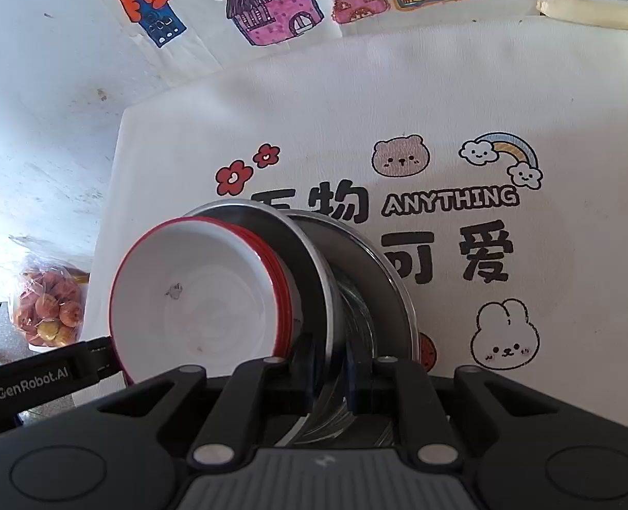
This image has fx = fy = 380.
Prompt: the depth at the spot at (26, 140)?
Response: 40.8cm

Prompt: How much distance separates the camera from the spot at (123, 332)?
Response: 15.3cm

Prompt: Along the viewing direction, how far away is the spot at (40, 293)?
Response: 84.2cm

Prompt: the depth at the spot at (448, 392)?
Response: 8.5cm

